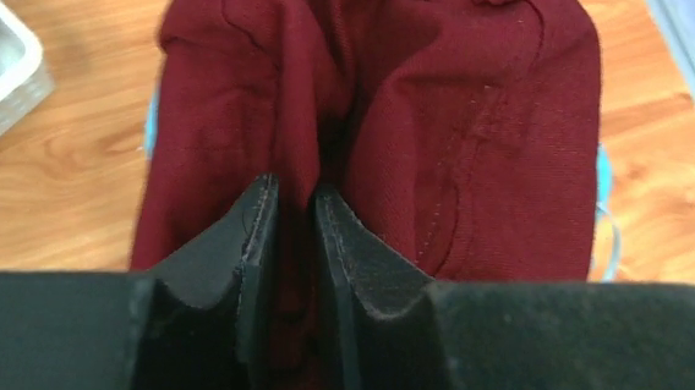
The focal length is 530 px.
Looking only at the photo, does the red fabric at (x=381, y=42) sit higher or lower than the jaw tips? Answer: higher
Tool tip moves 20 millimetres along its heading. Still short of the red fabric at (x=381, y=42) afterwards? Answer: yes
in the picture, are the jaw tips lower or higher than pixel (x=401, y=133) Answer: lower
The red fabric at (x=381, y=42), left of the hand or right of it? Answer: right
